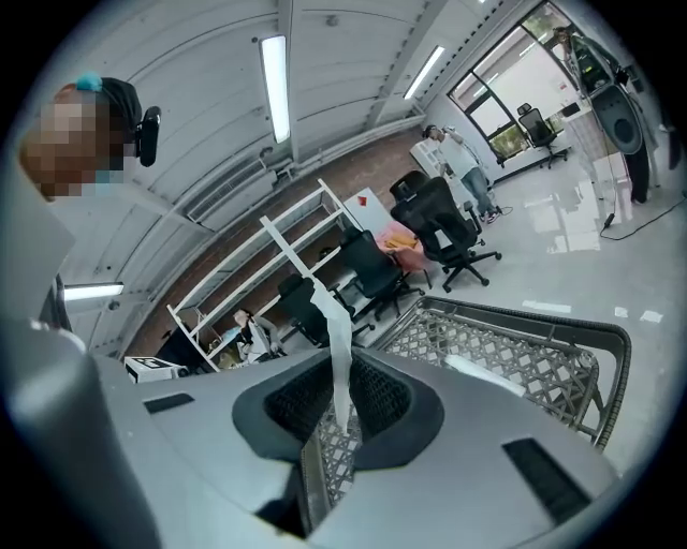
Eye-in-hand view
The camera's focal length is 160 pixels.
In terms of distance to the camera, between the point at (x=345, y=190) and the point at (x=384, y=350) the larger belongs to the point at (x=345, y=190).
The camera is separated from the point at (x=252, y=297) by 2.58 m.
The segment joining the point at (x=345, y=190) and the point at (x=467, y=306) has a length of 3.11 m.
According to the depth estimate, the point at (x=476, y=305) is 0.38 m from the camera.
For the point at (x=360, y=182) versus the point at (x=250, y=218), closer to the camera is the point at (x=250, y=218).
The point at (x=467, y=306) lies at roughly 0.40 m from the camera.
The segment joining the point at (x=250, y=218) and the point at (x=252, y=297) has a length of 1.42 m.
